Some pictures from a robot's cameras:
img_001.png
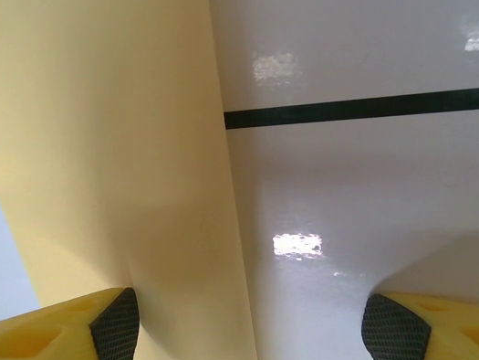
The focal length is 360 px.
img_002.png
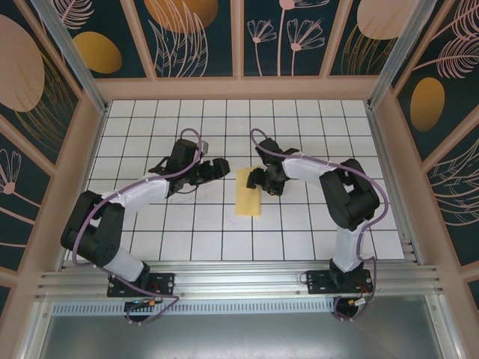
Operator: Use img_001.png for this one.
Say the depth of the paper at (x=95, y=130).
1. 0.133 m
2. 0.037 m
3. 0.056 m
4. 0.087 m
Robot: 4
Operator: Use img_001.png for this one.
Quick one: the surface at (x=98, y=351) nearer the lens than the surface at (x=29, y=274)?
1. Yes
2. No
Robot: 1
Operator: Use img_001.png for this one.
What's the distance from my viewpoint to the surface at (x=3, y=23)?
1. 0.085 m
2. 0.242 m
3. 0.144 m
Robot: 1
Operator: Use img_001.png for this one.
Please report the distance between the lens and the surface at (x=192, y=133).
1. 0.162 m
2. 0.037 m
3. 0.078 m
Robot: 3
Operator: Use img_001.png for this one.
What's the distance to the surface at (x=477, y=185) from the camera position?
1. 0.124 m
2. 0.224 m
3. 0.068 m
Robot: 3
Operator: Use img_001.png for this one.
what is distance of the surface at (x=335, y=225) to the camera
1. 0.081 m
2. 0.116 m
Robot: 1
